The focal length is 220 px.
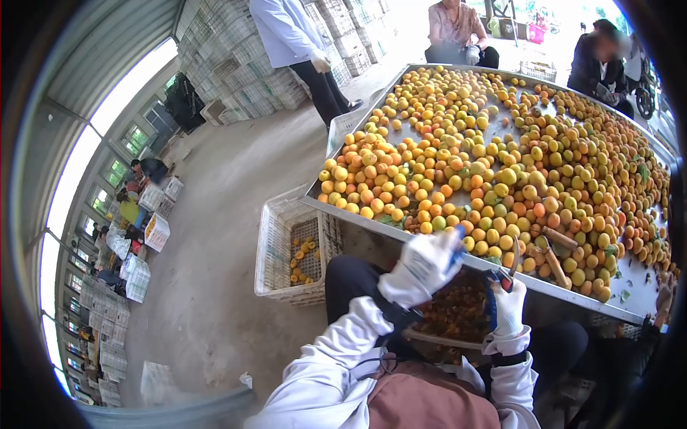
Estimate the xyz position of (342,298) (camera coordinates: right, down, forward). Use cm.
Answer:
(-2.2, 19.1, 47.0)

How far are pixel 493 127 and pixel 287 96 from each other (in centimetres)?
208.5

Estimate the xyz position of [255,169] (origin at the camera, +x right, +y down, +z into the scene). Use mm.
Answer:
(-897, -413, 1861)

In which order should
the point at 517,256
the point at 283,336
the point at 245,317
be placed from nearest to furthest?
the point at 517,256 → the point at 283,336 → the point at 245,317

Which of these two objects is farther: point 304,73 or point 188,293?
point 188,293

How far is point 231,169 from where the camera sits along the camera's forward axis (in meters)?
2.024

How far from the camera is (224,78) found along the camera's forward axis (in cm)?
204.1

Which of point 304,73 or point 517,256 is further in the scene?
point 304,73

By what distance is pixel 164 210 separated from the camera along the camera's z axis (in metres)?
2.186

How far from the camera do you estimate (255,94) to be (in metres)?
2.129

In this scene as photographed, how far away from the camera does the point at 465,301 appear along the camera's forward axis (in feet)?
2.238

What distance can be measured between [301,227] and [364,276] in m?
0.838

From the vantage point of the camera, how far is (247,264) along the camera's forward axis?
1303 mm

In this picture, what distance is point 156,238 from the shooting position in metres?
1.784

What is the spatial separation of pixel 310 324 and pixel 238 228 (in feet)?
3.237

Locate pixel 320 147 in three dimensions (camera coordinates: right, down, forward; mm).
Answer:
(-261, -550, 1730)

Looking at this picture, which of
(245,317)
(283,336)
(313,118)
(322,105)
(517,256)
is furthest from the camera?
(313,118)

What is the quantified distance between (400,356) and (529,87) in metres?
1.256

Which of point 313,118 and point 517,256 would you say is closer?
point 517,256

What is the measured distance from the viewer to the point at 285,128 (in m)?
2.049

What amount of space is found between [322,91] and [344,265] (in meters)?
1.212

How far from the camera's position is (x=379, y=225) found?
0.592 meters

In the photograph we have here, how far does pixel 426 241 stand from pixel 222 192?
2.035 m
